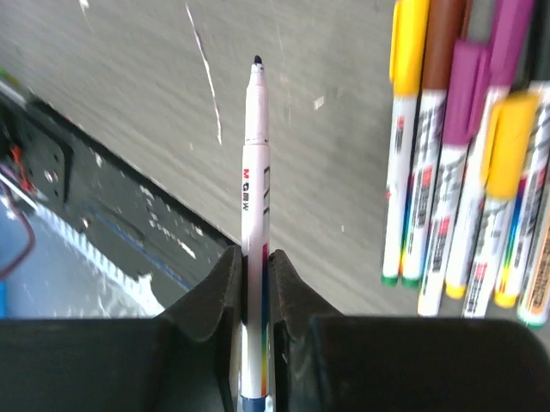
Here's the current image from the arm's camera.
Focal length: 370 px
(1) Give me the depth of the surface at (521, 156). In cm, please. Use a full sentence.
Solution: The distance between the lens and the surface at (521, 156) is 14.9 cm.
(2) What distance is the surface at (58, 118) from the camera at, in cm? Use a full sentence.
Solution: From the viewpoint of this photo, the surface at (58, 118) is 32.1 cm away.
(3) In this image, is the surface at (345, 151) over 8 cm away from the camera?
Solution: Yes.
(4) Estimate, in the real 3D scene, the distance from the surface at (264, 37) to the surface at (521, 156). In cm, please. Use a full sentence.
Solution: From the surface at (264, 37) to the surface at (521, 156) it is 13.4 cm.
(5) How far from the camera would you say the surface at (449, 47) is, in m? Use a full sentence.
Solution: In camera coordinates, the surface at (449, 47) has a depth of 0.151 m.
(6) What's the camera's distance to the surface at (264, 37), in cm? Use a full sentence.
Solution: The distance from the camera to the surface at (264, 37) is 19.7 cm.
